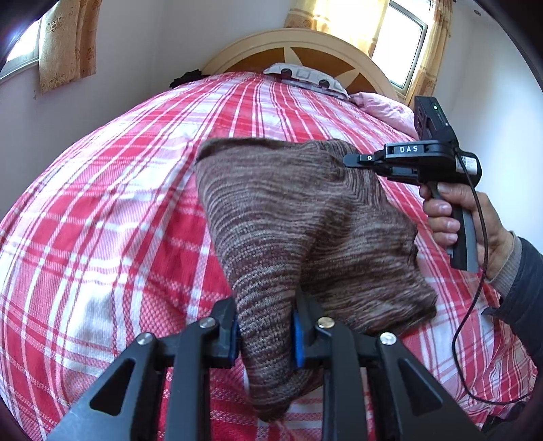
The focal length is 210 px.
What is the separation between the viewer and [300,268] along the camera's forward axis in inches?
4.61

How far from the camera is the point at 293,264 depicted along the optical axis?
0.112 m

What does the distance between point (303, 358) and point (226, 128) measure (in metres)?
0.371

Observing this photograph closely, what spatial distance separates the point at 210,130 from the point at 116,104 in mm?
1314

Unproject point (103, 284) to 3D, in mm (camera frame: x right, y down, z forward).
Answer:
(-109, 36, 105)

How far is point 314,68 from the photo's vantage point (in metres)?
1.262

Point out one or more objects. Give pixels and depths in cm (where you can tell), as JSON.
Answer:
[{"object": "cable", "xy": [485, 261]}, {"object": "wooden headboard", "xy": [295, 51]}, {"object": "brown striped knit garment", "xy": [292, 217], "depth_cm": 14.0}]

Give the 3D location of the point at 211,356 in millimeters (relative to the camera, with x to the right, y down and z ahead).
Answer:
(-20, 45, 64)

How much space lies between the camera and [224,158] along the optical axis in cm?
18.0

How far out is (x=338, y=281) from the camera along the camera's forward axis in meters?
0.134

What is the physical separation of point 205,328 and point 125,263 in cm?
8.7

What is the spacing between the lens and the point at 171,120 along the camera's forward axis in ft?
1.096

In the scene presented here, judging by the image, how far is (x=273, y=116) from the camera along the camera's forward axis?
0.457m

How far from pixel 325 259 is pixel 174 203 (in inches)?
5.46

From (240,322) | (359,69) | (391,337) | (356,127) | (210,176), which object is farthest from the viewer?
(359,69)

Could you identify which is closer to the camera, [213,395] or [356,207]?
[213,395]

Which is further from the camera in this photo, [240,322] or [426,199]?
[426,199]

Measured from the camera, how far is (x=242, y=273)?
10.2 centimetres
